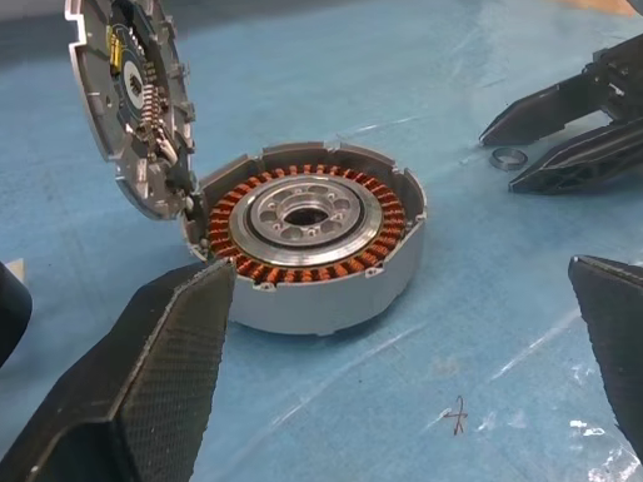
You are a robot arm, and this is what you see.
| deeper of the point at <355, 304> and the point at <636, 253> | the point at <636, 253> |
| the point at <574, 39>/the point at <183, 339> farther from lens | the point at <574, 39> |
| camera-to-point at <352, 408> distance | 15.9 centimeters |
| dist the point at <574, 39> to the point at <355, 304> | 39.0 centimeters |
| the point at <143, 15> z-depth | 17.3 centimeters |
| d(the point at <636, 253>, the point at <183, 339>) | 20.4 centimeters |
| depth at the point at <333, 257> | 17.9 centimeters |
